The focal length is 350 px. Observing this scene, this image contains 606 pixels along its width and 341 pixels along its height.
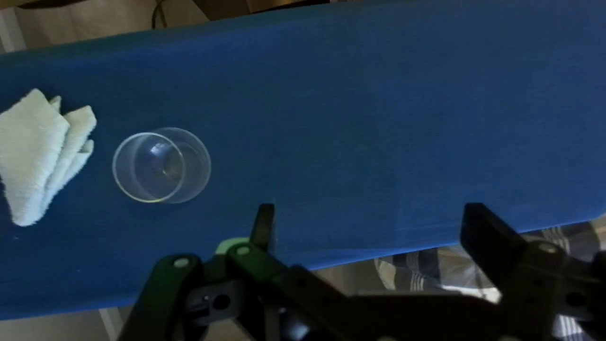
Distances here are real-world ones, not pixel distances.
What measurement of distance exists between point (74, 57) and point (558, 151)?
0.647 m

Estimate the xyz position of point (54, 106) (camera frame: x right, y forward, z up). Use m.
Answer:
(-0.306, 0.424, 0.081)

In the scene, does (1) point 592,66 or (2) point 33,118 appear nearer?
(2) point 33,118

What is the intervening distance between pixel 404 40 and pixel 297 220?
0.276 metres

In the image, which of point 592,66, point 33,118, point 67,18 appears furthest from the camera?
point 67,18

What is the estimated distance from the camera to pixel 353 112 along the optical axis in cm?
46.0

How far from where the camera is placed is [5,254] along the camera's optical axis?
45.5cm

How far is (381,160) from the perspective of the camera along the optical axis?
1.542ft

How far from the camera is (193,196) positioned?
0.435 m

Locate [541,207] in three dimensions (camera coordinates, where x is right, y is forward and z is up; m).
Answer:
(0.333, 0.490, -0.050)

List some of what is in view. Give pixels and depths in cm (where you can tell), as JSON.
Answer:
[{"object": "pale towel", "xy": [28, 156], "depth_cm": 41.3}, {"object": "upright glass cup", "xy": [161, 166]}]

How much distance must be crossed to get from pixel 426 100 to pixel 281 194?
0.230 m

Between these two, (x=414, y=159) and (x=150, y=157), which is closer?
(x=150, y=157)

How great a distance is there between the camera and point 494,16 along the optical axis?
0.449m

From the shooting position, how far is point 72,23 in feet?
4.145

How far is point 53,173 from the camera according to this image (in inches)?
16.87

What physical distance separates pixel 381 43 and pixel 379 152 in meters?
0.140

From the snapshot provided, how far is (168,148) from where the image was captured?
0.451m
